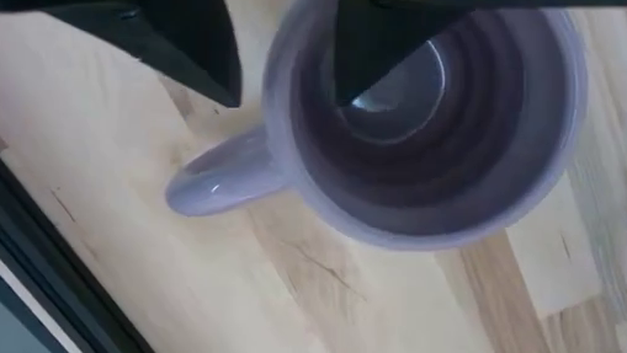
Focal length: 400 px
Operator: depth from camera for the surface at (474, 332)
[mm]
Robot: about 261 mm
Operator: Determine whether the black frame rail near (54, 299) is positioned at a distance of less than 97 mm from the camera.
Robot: no
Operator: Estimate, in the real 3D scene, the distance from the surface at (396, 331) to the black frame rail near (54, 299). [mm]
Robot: about 204 mm
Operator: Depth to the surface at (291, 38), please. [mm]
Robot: about 110 mm
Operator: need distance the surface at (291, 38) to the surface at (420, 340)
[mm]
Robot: about 224 mm
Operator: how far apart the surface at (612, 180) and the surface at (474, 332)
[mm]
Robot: about 127 mm
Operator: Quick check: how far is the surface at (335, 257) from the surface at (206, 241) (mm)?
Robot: about 76 mm
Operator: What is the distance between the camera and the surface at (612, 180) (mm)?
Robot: about 227 mm
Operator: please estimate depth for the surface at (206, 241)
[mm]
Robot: about 234 mm
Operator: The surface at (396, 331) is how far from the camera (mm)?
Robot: about 259 mm
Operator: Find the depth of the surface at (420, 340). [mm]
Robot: about 262 mm
